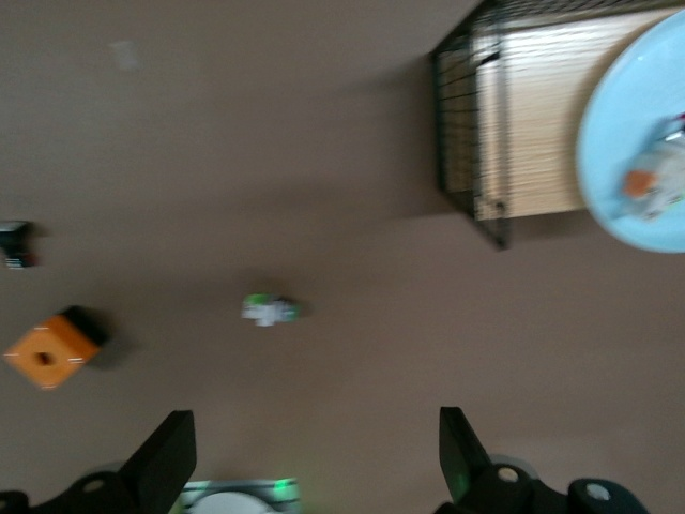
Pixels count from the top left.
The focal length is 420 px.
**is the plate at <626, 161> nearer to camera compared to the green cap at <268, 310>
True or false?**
True.

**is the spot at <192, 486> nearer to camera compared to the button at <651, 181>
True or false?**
False.

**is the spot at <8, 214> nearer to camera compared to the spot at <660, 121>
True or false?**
False.

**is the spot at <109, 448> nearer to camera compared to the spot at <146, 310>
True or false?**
False.

